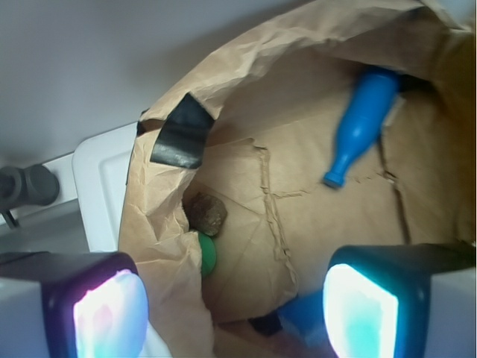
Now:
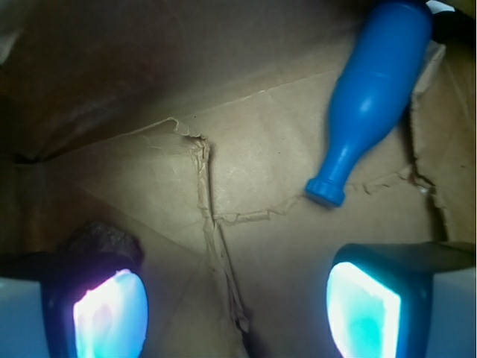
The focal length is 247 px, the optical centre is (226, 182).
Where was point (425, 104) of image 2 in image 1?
[392, 131]
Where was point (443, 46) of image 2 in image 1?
[405, 100]
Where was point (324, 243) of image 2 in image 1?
[333, 210]
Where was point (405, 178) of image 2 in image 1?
[380, 174]
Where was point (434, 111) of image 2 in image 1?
[398, 135]
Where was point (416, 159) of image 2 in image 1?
[386, 163]
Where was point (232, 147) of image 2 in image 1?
[280, 153]
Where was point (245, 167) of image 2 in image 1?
[287, 165]
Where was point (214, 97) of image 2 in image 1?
[269, 124]
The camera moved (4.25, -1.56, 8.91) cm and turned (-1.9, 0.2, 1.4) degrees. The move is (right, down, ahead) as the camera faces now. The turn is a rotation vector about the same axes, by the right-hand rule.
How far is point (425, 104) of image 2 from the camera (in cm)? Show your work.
In image 1: (392, 131)
Lens distortion: too large to triangulate
Depth by eye ≈ 11.7 cm
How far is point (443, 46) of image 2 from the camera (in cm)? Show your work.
In image 1: (405, 100)
Lens distortion: too large to triangulate
Depth by eye ≈ 9.7 cm
